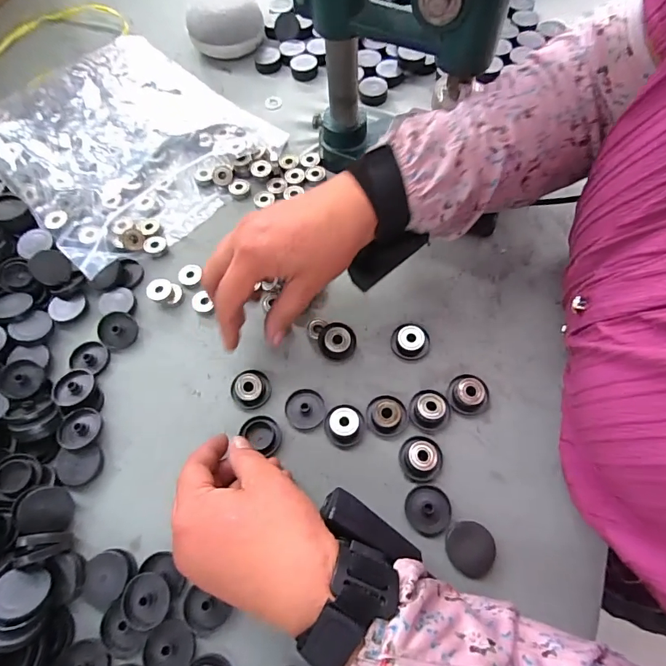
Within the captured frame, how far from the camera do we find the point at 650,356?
0.664 feet

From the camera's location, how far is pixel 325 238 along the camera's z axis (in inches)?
11.44

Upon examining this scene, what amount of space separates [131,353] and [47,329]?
7.7cm

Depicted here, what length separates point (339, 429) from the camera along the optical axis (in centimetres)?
32.0

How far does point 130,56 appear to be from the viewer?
503 millimetres

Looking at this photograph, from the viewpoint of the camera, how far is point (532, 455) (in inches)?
12.51

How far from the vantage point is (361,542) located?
25.1 cm

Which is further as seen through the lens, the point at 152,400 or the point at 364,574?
the point at 152,400

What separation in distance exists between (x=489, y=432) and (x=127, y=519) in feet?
0.93

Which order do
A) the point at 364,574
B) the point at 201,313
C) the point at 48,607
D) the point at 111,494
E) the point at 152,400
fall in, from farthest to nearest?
the point at 201,313 > the point at 152,400 > the point at 111,494 > the point at 48,607 > the point at 364,574

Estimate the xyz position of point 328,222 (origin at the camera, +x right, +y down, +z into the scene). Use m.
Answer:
(-0.003, -0.074, 0.287)

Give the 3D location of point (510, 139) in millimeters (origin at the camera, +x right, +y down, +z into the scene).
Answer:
(124, -134, 297)

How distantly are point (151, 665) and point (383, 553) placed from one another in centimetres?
17.1

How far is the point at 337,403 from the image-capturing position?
33.8cm

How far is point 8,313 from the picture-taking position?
0.37 meters

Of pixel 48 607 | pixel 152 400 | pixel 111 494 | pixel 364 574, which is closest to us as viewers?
pixel 364 574

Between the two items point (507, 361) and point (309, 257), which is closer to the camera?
point (309, 257)

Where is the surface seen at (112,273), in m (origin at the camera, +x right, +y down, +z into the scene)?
(-0.204, -0.054, 0.391)

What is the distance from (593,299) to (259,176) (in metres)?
0.33

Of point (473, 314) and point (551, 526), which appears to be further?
point (473, 314)

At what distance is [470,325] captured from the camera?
367mm

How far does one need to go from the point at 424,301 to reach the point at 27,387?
0.34 meters

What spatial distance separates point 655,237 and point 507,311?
0.15 meters
